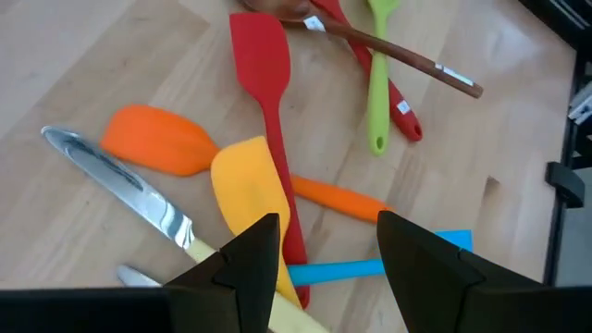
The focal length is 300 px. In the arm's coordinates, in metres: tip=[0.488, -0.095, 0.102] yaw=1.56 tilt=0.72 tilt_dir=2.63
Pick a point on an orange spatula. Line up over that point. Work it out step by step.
Orange spatula: pixel (166, 147)
Where the gripper would land: (257, 235)
Error right in the picture ≈ -0.061 m
Error up in the picture ≈ 0.051 m
Picture right, in the arm's axes = (cos(yaw), sin(yaw)) = (cos(1.56), sin(1.56)) = (0.011, 1.000)
Picture up, in the arm's axes = (-sin(yaw), cos(yaw)) = (-1.000, 0.011)
Move = error right × picture right + error up × picture up = -0.061 × (0.011, 1.000) + 0.051 × (-1.000, 0.011) = (-0.052, -0.060) m
New position = tip + move = (0.488, -0.095) + (-0.052, -0.060) = (0.436, -0.155) m
Length of the move = √((-0.052)² + (-0.060)²) = 0.079 m
Already lined up (within 0.02 m)? 0.079 ≥ 0.02, so no
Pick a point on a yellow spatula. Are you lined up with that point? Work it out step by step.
Yellow spatula: pixel (247, 200)
Where the gripper would land: (257, 235)
Error right in the picture ≈ -0.016 m
Error up in the picture ≈ 0.017 m
Picture right, in the arm's axes = (cos(yaw), sin(yaw)) = (cos(1.56), sin(1.56)) = (0.011, 1.000)
Picture up, in the arm's axes = (-sin(yaw), cos(yaw)) = (-1.000, 0.011)
Move = error right × picture right + error up × picture up = -0.016 × (0.011, 1.000) + 0.017 × (-1.000, 0.011) = (-0.017, -0.016) m
New position = tip + move = (0.488, -0.095) + (-0.017, -0.016) = (0.471, -0.111) m
Length of the move = √((-0.017)² + (-0.016)²) = 0.023 m
Lined up (within 0.02 m)? 0.023 ≥ 0.02, so no
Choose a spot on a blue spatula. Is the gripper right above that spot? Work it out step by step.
Blue spatula: pixel (371, 264)
Where the gripper would land: (257, 235)
Error right in the picture ≈ 0.071 m
Error up in the picture ≈ -0.018 m
Picture right, in the arm's axes = (cos(yaw), sin(yaw)) = (cos(1.56), sin(1.56)) = (0.011, 1.000)
Picture up, in the arm's axes = (-sin(yaw), cos(yaw)) = (-1.000, 0.011)
Move = error right × picture right + error up × picture up = 0.071 × (0.011, 1.000) + (-0.018) × (-1.000, 0.011) = (0.019, 0.071) m
New position = tip + move = (0.488, -0.095) + (0.019, 0.071) = (0.507, -0.024) m
Length of the move = √(0.019² + 0.071²) = 0.073 m
Lined up (within 0.02 m)? 0.073 ≥ 0.02, so no
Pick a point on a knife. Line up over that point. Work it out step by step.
Knife: pixel (121, 180)
Where the gripper would land: (257, 235)
Error right in the picture ≈ -0.083 m
Error up in the picture ≈ 0.029 m
Picture right, in the arm's axes = (cos(yaw), sin(yaw)) = (cos(1.56), sin(1.56)) = (0.011, 1.000)
Picture up, in the arm's axes = (-sin(yaw), cos(yaw)) = (-1.000, 0.011)
Move = error right × picture right + error up × picture up = -0.083 × (0.011, 1.000) + 0.029 × (-1.000, 0.011) = (-0.030, -0.083) m
New position = tip + move = (0.488, -0.095) + (-0.030, -0.083) = (0.458, -0.178) m
Length of the move = √((-0.030)² + (-0.083)²) = 0.088 m
Already lined up (within 0.02 m)? 0.088 ≥ 0.02, so no
